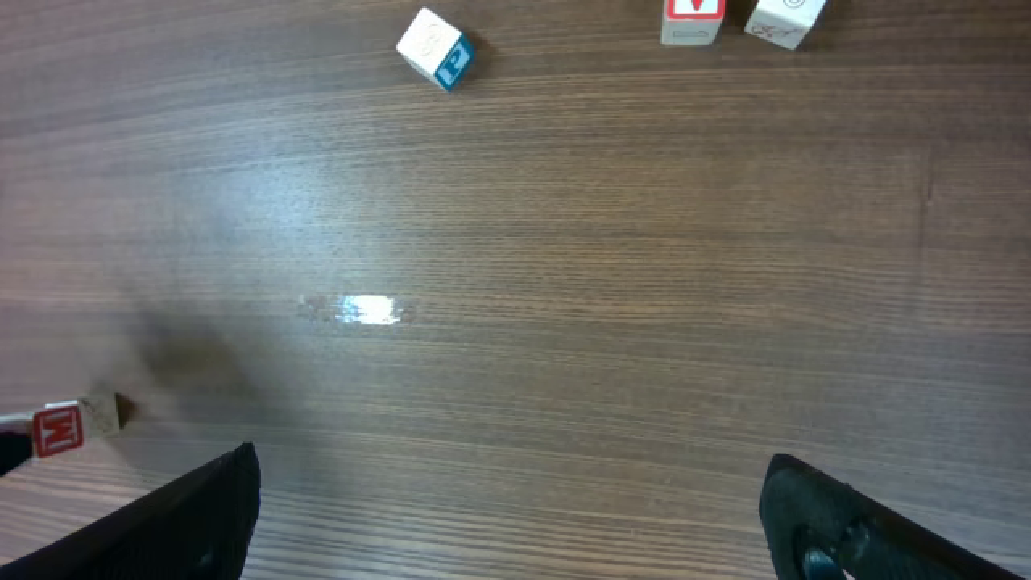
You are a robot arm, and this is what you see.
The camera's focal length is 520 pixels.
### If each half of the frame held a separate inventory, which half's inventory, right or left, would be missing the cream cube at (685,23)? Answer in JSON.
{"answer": "left"}

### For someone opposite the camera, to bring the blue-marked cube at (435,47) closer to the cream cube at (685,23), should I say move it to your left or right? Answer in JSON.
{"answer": "left"}

